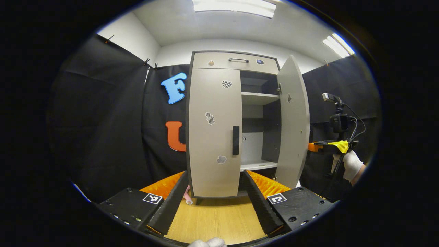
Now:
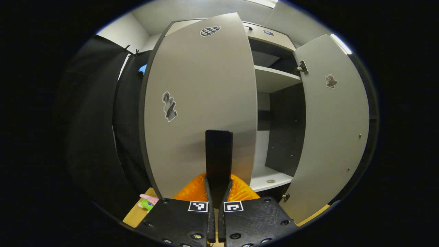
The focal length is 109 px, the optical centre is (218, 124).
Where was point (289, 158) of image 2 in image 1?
[275, 150]
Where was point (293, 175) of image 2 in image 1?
[277, 161]
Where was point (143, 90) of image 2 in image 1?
[188, 108]
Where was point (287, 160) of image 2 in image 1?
[274, 151]
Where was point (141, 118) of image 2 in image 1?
[187, 123]
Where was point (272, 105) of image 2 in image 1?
[264, 114]
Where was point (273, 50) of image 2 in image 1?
[262, 76]
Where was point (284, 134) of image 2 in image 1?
[271, 134]
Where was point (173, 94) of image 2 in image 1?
[205, 112]
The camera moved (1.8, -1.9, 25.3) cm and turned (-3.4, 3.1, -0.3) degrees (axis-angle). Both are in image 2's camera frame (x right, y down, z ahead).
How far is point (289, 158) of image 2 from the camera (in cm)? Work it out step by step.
Match in image 1: (275, 150)
Lens distortion: too large to triangulate
Estimated depth ≈ 36.6 cm
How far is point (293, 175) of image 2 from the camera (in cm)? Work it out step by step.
Match in image 1: (277, 161)
Lens distortion: too large to triangulate
Estimated depth ≈ 31.8 cm
